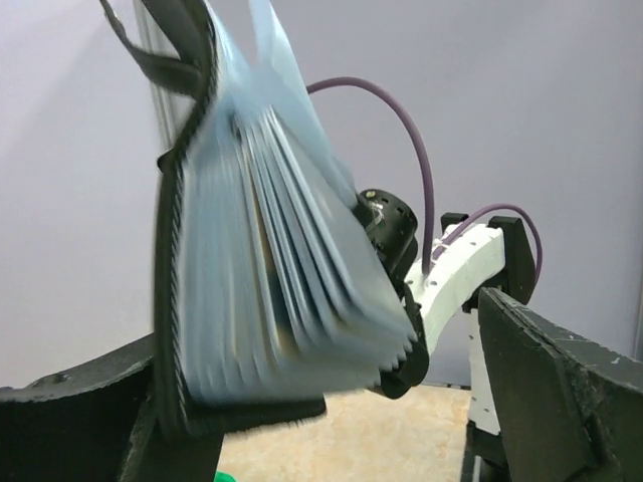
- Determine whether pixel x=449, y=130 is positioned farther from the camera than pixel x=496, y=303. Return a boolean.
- True
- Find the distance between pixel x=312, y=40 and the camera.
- That's 85.9 cm.
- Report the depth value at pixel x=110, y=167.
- I'd estimate 93.3 cm.
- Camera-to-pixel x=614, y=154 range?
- Depth: 70.7 cm.
